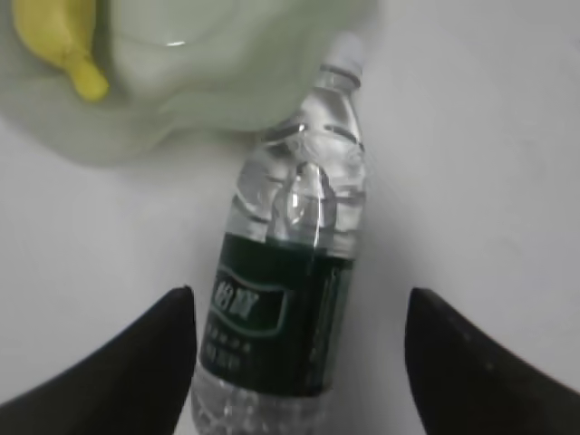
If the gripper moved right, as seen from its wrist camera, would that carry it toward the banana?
no

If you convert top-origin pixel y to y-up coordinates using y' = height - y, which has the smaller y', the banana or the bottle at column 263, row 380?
the bottle

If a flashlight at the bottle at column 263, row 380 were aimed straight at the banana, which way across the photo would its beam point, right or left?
left

